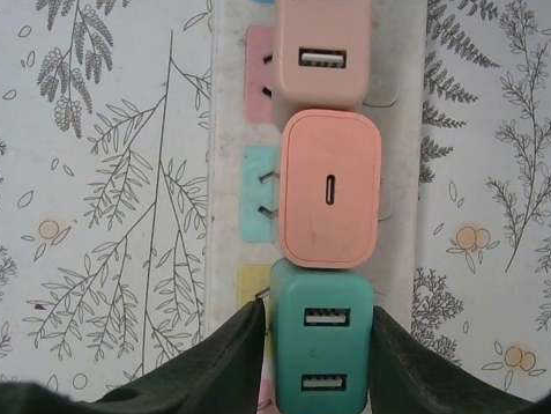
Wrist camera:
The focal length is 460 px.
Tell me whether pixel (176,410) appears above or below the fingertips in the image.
In the image, pixel (176,410) is below the fingertips.
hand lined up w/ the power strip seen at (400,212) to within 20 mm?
No.
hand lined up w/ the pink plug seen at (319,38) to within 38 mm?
No.
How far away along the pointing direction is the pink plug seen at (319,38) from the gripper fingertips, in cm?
Approximately 3.6 cm.
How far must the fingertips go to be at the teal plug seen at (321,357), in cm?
I estimate 2.9 cm.
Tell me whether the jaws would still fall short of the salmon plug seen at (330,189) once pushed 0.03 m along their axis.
No.
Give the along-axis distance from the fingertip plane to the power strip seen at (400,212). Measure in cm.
Still 4.1 cm.
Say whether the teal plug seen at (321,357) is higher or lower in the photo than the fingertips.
In the photo, the teal plug seen at (321,357) appears lower than the fingertips.
